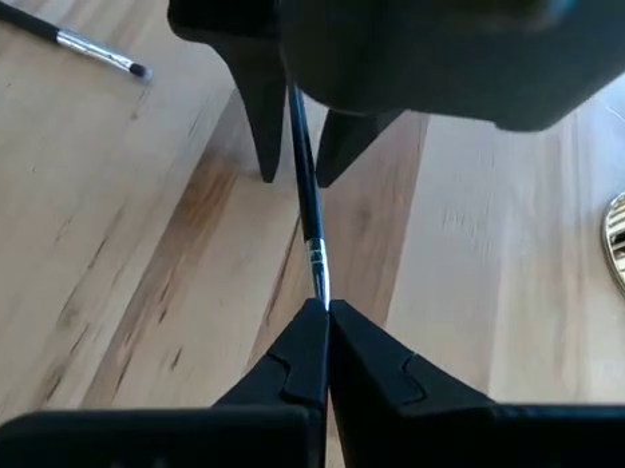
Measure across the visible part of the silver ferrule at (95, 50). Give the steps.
True size ≈ 3.3 cm
Opposite edges: (57, 34), (131, 65)
Size in the image = √((131 - 57)² + (65 - 34)²) = 80 px
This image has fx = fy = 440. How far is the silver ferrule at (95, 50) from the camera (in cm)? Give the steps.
Distance from the camera = focal length · true size / size in the image = 440 · 3.3 / 80 = 18.1 cm
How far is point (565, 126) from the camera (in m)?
0.225
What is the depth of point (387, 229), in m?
0.177
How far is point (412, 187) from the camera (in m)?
0.188
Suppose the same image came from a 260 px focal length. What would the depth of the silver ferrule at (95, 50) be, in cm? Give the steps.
Distance from the camera = focal length · true size / size in the image = 260 · 3.3 / 80 = 10.7 cm
